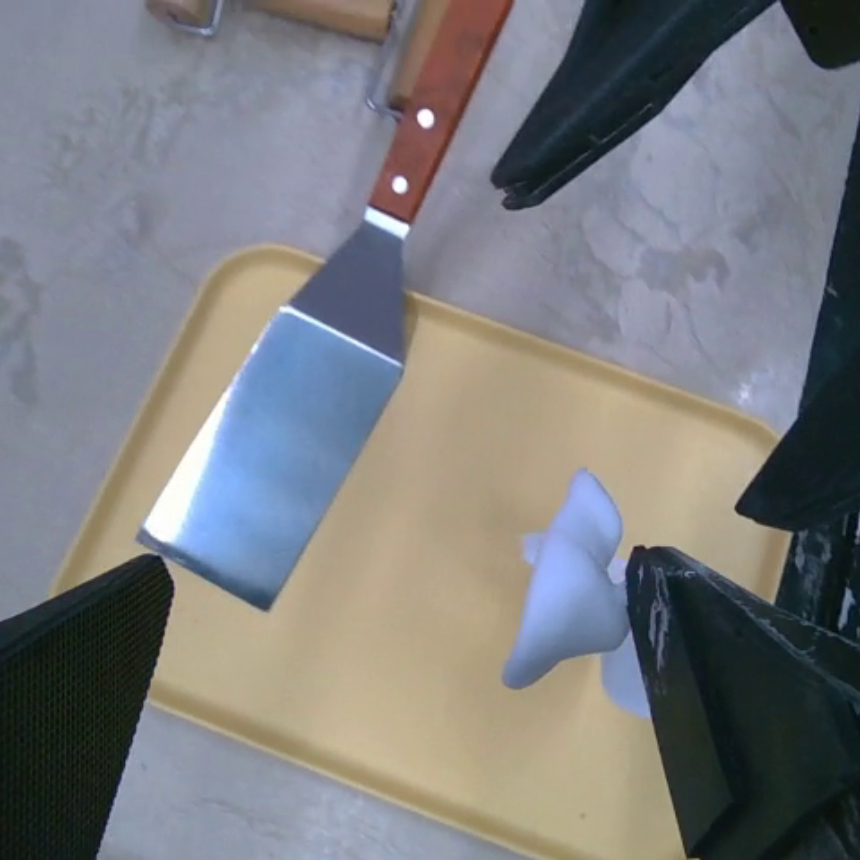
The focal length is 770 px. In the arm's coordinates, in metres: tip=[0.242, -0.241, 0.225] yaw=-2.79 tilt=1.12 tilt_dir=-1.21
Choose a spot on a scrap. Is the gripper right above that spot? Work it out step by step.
Scrap: pixel (567, 593)
Going straight down, the gripper lands at: (427, 617)
Offset right in the picture ≈ 0.031 m
Offset up in the picture ≈ -0.005 m (measured in the arm's xy plane; from this camera angle, the point appears above the landing spot)
Picture right, in the arm's axes = (cos(yaw), sin(yaw)) = (cos(-2.79), sin(-2.79)) = (-0.939, -0.344)
Picture up, in the arm's axes = (-sin(yaw), cos(yaw)) = (0.344, -0.939)
Move = offset right × picture right + offset up × picture up = 0.031 × (-0.939, -0.344) + (-0.005) × (0.344, -0.939) = (-0.031, -0.006) m
Goal = tip + move = (0.242, -0.241) + (-0.031, -0.006) = (0.211, -0.247) m
Length of the move = √((-0.031)² + (-0.006)²) = 0.032 m
Lined up (within 0.02 m)? 0.032 ≥ 0.02, so no
